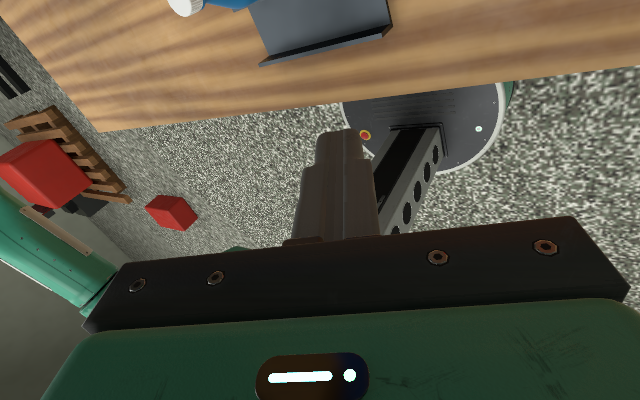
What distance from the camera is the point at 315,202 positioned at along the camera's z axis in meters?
0.115

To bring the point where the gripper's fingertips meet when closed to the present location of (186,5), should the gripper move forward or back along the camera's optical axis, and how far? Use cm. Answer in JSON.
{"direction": "forward", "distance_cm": 13.4}

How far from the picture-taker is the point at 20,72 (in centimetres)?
328.9

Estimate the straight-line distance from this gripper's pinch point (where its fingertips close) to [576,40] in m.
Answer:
0.356

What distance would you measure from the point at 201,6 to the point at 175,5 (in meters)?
0.022

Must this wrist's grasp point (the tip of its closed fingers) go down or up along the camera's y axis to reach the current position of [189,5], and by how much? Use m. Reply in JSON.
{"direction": "up", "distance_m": 0.146}

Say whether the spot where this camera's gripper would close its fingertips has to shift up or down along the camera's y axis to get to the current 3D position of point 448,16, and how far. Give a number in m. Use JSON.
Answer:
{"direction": "up", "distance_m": 0.193}

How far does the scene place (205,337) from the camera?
0.066m

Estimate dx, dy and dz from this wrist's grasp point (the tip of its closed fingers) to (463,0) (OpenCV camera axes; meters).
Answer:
(0.153, -0.202, 0.218)

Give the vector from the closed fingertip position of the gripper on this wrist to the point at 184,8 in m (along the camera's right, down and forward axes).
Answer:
(-0.131, -0.146, 0.137)

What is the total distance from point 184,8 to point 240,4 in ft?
0.213

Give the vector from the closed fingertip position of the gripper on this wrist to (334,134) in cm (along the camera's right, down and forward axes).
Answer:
(-0.3, -0.5, -0.9)

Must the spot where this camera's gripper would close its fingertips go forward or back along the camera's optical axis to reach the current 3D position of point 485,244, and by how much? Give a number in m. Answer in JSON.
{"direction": "back", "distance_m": 0.092}

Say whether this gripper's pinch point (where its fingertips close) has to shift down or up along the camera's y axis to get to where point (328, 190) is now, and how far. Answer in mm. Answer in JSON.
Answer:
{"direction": "down", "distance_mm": 22}

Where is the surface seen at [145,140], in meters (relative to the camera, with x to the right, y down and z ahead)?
(-1.535, -0.524, 2.947)

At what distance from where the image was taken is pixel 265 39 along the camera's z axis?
54.3 cm

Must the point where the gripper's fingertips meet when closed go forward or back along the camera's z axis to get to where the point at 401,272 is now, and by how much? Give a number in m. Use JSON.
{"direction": "back", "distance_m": 0.093}

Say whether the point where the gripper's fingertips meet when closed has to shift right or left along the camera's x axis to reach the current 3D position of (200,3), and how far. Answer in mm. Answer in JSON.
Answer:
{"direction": "left", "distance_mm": 118}

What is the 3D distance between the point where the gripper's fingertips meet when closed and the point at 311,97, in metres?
0.450
